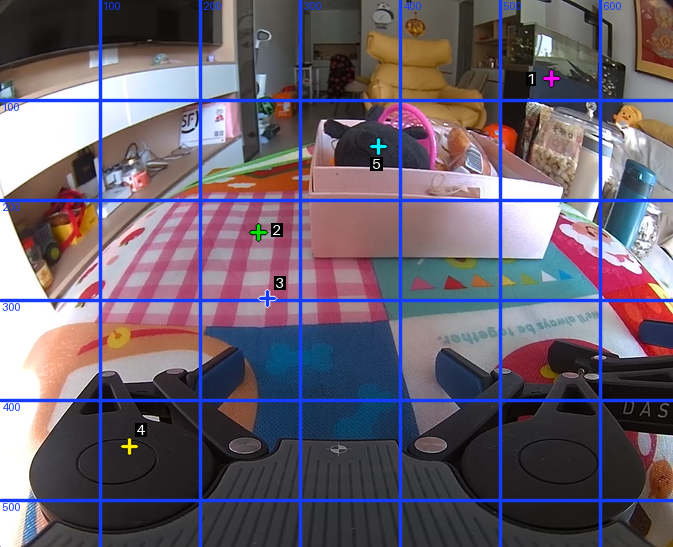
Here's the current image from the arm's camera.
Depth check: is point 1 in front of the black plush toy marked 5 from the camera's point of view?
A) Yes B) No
B)
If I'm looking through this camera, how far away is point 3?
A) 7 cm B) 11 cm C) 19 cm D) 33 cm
C)
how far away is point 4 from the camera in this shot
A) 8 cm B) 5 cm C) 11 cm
B)
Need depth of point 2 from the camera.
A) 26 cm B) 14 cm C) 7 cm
A)
